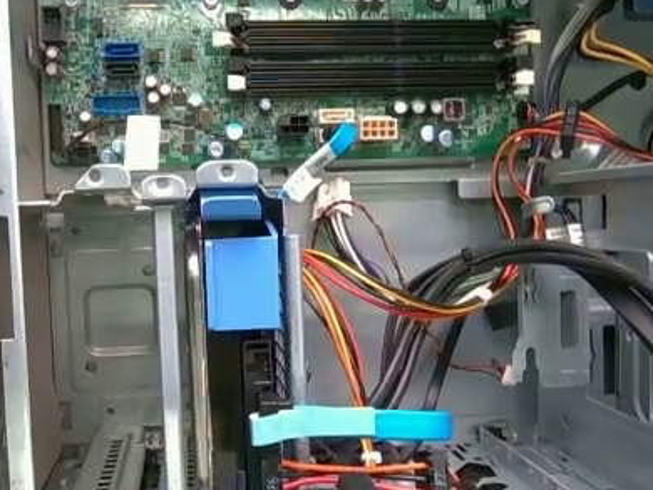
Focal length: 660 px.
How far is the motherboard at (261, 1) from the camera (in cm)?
33.0
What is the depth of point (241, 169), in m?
0.185
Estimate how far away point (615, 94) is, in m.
0.354
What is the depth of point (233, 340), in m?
0.193
